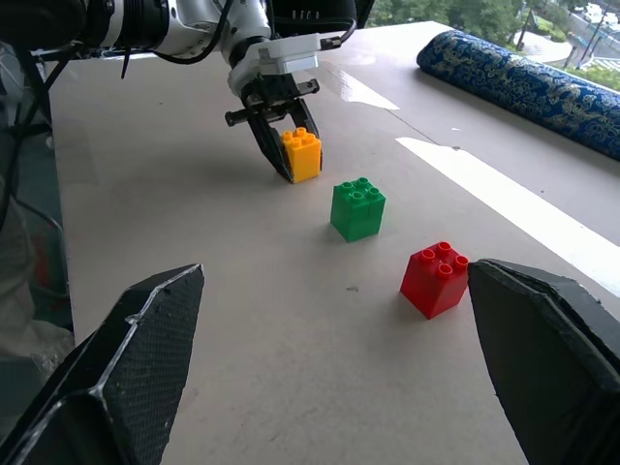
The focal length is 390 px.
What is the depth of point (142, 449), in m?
0.065
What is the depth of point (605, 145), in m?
0.428
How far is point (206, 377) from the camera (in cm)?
22.2
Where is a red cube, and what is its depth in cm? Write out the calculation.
Location: (435, 277)
Endpoints: (411, 302), (460, 254)
Apparent size = √((460 - 411)² + (302 - 254)²) = 69 px
Real size ≈ 4.7 cm
Depth = focal length · real size / apparent size = 390 · 4.7 / 69 = 26.6 cm
